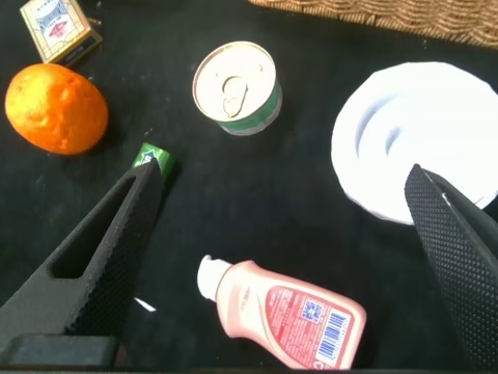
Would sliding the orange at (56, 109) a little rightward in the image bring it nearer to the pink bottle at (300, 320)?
Yes
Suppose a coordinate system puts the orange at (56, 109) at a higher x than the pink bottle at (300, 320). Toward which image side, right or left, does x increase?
Left
